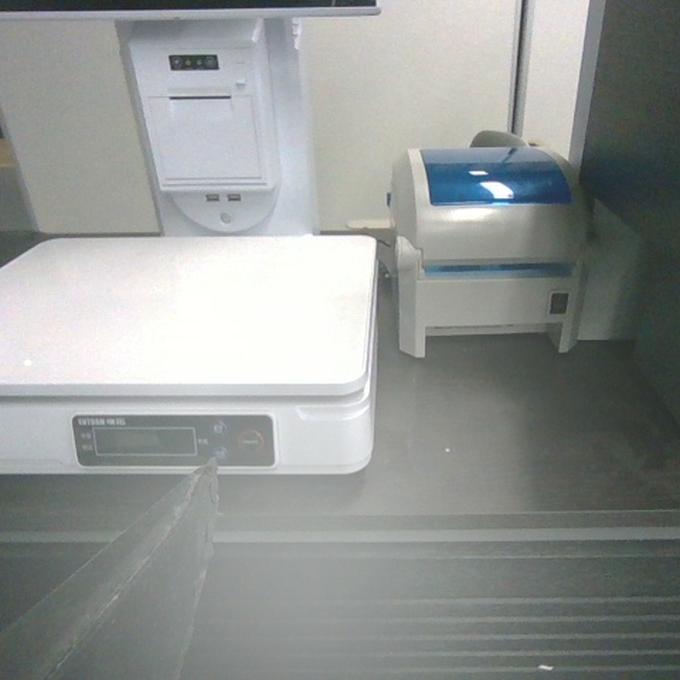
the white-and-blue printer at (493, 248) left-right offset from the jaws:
7.3 cm to the right
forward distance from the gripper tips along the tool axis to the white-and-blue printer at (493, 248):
40.4 cm
